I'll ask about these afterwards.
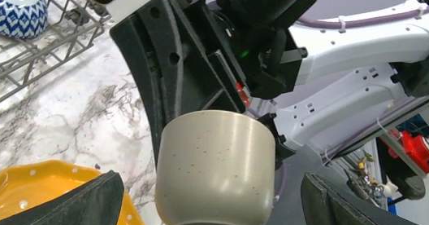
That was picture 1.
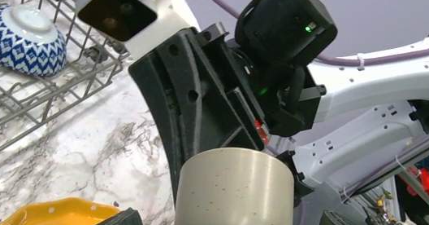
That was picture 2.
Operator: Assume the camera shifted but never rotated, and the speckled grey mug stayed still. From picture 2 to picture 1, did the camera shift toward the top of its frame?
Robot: no
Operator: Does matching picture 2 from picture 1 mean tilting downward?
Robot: no
